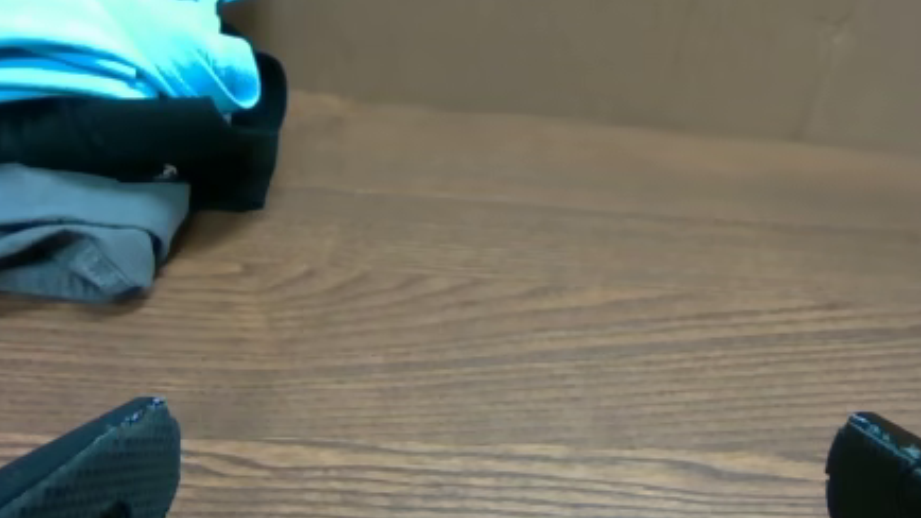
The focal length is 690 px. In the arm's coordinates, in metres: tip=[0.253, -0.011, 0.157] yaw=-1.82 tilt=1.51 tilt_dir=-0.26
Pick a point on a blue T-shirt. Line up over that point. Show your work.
Blue T-shirt: at (20, 13)
Where the gripper would land: below the image
Gap right in the image ≈ -0.241 m
Gap up in the image ≈ 0.277 m
Image right, in the arm's axes = (cos(yaw), sin(yaw)) = (cos(-1.82), sin(-1.82)) = (-0.247, -0.969)
Image up, in the arm's axes = (-sin(yaw), cos(yaw)) = (0.969, -0.247)
Move = gap right · image right + gap up · image up = -0.241 · (-0.247, -0.969) + 0.277 · (0.969, -0.247) = (0.328, 0.165) m
New position = tip + move = (0.253, -0.011) + (0.328, 0.165) = (0.581, 0.154) m
Distance to move = √(0.328² + 0.165²) = 0.367 m
Lined up before moving (within 0.02 m)? 0.367 ≥ 0.02, so no
